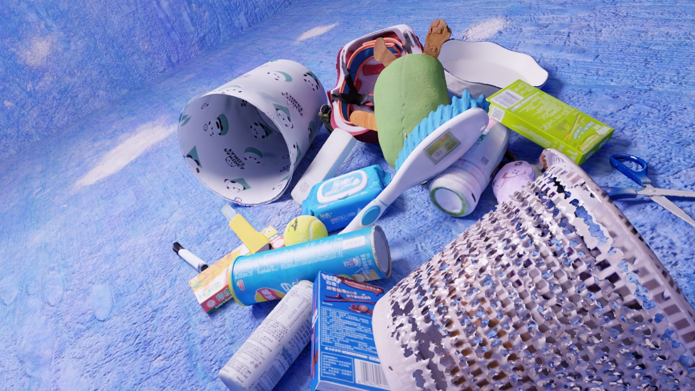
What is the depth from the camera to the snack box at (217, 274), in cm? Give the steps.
Edge pixels: (196, 298), (283, 239)
Real span parallel to the image plane: about 16.0 cm
Span in pixels = sqrt((283 - 196)^2 + (298 - 239)^2) = 105 px
Focal length: about 500 px
Depth = focal length * real span / span in pixels = 500 * 16.0 / 105 = 76.2 cm
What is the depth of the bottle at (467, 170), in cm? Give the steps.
Edge pixels: (509, 130), (436, 207)
Real span parallel to the image plane: about 15.2 cm
Span in pixels = sqrt((509 - 436)^2 + (207 - 130)^2) = 106 px
Depth = focal length * real span / span in pixels = 500 * 15.2 / 106 = 71.7 cm
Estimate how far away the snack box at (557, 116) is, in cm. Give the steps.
Edge pixels: (491, 94), (597, 151)
Real span parallel to the image plane: about 16.7 cm
Span in pixels = sqrt((597 - 491)^2 + (151 - 94)^2) = 120 px
Depth = focal length * real span / span in pixels = 500 * 16.7 / 120 = 69.6 cm
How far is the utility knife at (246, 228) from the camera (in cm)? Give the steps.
Edge pixels: (225, 203), (263, 251)
Real span parallel to the image plane: about 9.9 cm
Span in pixels = sqrt((263 - 225)^2 + (251 - 203)^2) = 61 px
Depth = focal length * real span / span in pixels = 500 * 9.9 / 61 = 81.1 cm
